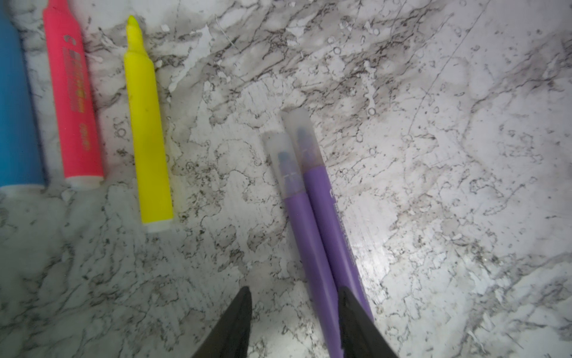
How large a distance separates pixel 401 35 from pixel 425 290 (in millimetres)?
168

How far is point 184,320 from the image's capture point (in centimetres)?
11.8

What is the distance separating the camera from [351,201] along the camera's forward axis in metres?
0.133

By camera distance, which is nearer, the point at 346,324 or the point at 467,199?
the point at 346,324

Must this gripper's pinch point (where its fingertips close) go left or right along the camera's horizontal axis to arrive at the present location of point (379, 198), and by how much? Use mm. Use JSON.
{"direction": "right", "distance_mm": 58}

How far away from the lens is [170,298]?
0.119 metres

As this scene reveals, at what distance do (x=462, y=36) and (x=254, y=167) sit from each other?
180 mm

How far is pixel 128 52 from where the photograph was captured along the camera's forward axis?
0.116 m

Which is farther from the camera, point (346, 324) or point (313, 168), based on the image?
point (313, 168)

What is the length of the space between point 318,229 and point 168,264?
9.3 centimetres

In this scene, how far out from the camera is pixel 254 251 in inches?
4.91

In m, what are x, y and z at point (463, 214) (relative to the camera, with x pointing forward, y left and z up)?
(0.139, -0.118, -0.021)

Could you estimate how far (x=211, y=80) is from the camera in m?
0.131

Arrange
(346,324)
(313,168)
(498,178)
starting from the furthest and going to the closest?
(498,178) → (313,168) → (346,324)

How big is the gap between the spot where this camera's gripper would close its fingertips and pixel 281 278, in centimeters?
3.1

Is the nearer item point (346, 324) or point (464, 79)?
point (346, 324)

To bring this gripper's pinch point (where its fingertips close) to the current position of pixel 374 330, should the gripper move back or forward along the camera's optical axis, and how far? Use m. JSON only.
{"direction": "back", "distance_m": 0.033}

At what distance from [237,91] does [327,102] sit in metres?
0.061

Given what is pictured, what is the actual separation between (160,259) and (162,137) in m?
0.069

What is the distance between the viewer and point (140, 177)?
112 millimetres

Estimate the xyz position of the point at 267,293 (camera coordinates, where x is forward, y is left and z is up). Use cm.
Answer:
(12.3, 1.5, -6.4)

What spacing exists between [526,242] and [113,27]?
0.313 metres

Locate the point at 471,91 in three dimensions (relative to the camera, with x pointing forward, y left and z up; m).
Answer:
(0.147, -0.132, 0.063)

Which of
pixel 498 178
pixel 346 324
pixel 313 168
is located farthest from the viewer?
pixel 498 178

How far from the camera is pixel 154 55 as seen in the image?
0.426 feet

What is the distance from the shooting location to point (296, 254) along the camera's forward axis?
127mm

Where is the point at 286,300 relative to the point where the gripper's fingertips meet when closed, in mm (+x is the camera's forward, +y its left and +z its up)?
(29, 4, -18)
